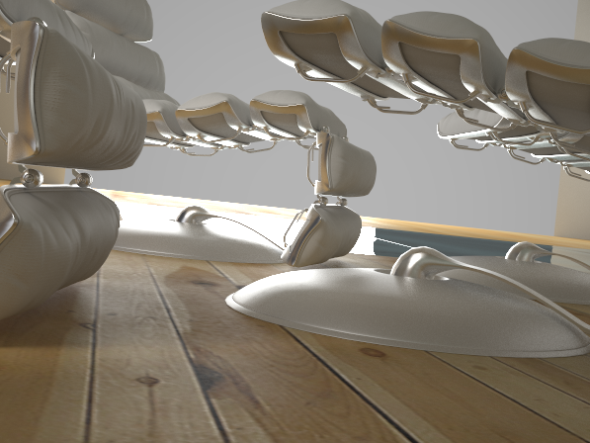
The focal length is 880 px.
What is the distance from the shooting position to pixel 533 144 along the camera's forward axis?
6.83 ft

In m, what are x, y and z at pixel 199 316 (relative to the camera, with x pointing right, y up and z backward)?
(-0.12, -0.12, -1.13)

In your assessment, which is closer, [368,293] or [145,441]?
[145,441]

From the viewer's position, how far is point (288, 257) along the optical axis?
1.85 m

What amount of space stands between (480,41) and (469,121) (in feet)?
1.49

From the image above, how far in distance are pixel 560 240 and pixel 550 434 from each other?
21.5 feet

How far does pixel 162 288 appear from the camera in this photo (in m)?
1.37

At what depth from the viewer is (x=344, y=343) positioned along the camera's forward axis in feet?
3.43

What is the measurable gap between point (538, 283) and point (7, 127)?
616 centimetres

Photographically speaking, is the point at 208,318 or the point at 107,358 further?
the point at 208,318

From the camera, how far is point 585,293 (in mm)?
1879

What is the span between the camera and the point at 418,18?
105 cm

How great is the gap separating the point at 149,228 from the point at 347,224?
464mm

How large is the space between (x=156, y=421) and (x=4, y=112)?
706 centimetres

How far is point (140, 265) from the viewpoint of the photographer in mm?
1674

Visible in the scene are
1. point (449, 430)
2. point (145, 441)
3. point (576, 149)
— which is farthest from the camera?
point (576, 149)

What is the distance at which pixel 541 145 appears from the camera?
6.76ft

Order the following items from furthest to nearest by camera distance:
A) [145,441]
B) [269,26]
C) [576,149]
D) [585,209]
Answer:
[585,209], [576,149], [269,26], [145,441]

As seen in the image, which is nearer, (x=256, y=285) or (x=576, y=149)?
(x=256, y=285)

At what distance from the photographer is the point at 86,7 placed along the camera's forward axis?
2.09 m

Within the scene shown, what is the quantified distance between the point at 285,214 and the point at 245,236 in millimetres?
3951

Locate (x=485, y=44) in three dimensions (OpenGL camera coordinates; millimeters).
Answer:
(231, 215, -1045)

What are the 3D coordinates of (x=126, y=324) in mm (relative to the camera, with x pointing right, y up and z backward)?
(-193, -117, -1014)
